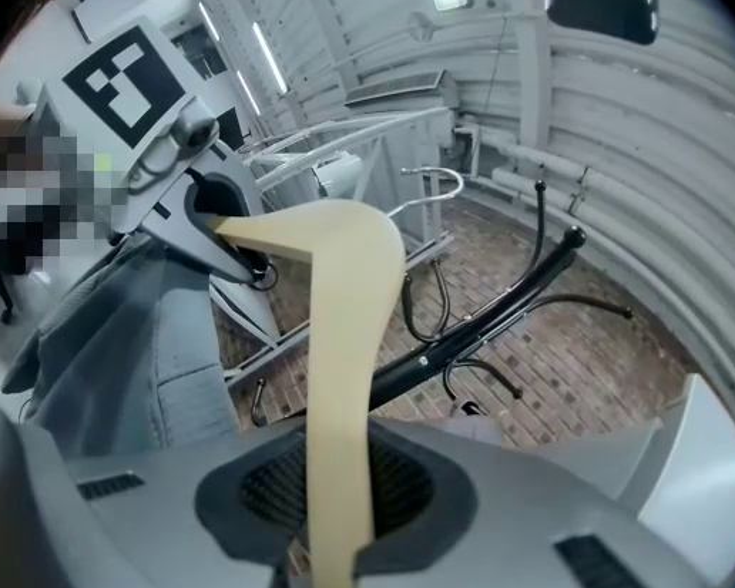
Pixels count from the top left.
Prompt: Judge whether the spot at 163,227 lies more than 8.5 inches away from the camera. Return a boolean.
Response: false

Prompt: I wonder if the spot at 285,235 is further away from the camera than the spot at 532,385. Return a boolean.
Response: false

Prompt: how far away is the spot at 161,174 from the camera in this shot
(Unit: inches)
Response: 3.5

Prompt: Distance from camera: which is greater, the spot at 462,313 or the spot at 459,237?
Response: spot at 459,237

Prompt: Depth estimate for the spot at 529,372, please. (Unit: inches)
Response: 26.4

